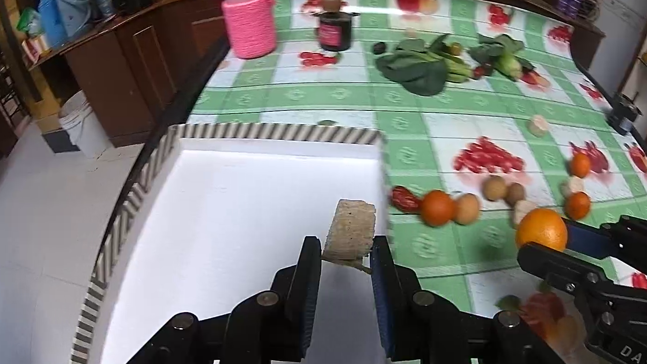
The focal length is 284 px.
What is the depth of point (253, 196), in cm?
24.9
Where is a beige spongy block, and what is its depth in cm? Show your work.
Location: (351, 229)
Edges: (345, 266), (353, 200)
Span in the image = sqrt((353 - 345)^2 + (266 - 200)^2) = 66 px
Actual span ≈ 2.8 cm
Distance from the camera = focal length * actual span / span in the image = 284 * 2.8 / 66 = 12.0 cm
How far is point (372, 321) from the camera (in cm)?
18.1
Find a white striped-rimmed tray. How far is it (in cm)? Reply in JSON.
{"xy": [266, 134], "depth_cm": 27.0}
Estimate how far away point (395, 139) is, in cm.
30.3
